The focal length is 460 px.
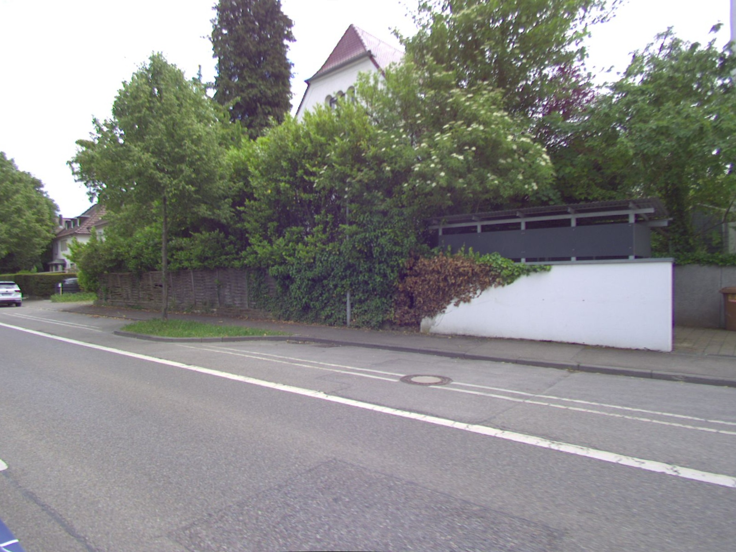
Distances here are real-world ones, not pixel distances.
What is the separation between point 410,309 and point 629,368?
5208 millimetres

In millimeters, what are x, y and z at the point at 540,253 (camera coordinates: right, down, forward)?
(3619, -471, 9981)

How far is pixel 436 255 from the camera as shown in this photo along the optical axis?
442 inches

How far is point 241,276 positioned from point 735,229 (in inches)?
580

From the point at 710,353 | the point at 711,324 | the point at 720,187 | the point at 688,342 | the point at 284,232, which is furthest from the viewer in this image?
the point at 284,232

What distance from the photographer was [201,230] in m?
17.7

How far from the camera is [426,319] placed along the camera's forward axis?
1139cm

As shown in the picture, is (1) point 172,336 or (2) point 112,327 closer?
(1) point 172,336

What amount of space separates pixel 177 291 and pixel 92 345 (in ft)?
27.1

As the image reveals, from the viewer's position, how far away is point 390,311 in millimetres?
12028

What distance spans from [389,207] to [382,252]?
116 cm

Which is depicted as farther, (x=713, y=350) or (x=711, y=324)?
(x=711, y=324)

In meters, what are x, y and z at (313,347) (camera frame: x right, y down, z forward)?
(-1.29, 1.60, 10.61)

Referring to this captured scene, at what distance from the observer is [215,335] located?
11.7 m

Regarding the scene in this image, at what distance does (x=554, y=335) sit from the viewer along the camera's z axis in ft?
31.4

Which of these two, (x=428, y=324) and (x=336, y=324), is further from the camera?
(x=336, y=324)

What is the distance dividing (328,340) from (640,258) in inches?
279

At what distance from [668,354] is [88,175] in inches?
923

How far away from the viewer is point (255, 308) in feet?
51.5

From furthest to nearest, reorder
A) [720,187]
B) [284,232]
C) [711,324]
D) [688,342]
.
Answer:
[284,232] → [711,324] → [720,187] → [688,342]

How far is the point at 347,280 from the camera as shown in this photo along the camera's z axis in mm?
12581

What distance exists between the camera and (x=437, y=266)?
10.9 m

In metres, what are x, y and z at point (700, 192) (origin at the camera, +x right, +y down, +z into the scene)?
(7.82, -1.92, 11.42)
